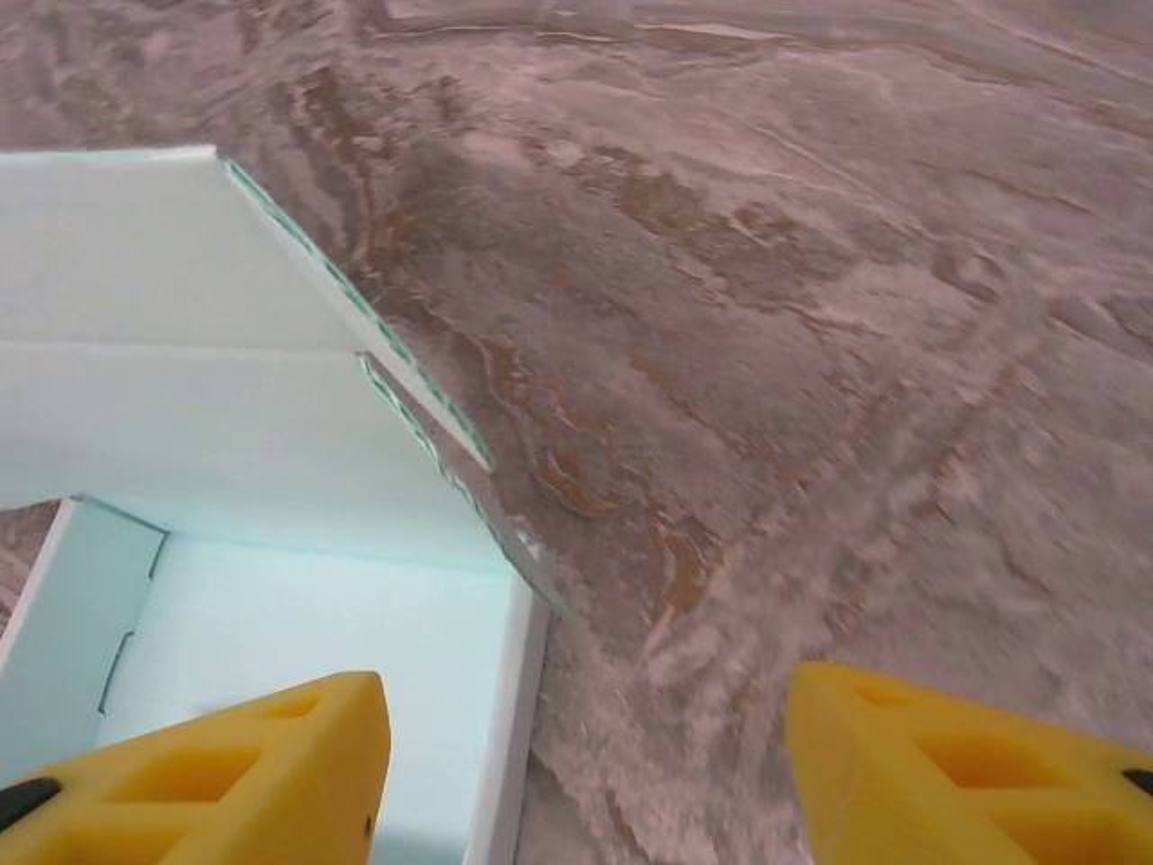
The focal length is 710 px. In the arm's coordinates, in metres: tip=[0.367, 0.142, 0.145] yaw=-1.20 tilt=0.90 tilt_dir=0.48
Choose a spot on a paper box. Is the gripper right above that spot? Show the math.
Paper box: at (265, 530)
Spot straight below the gripper: (648, 738)
Gap right in the image ≈ -0.116 m
Gap up in the image ≈ 0.062 m
Image right, in the arm's axes = (cos(yaw), sin(yaw)) = (cos(-1.20), sin(-1.20)) = (0.362, -0.932)
Image up, in the arm's axes = (-sin(yaw), cos(yaw)) = (0.932, 0.362)
Move = gap right × image right + gap up × image up = -0.116 × (0.362, -0.932) + 0.062 × (0.932, 0.362) = (0.016, 0.131) m
Target = tip + move = (0.367, 0.142) + (0.016, 0.131) = (0.383, 0.273) m
Distance to move = √(0.016² + 0.131²) = 0.132 m
Lined up (within 0.02 m)? 0.132 ≥ 0.02, so no
